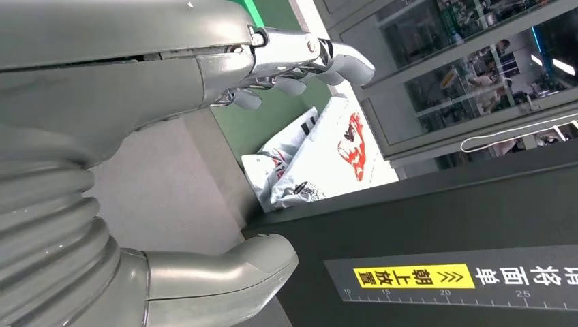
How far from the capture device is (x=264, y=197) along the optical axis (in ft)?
1.161
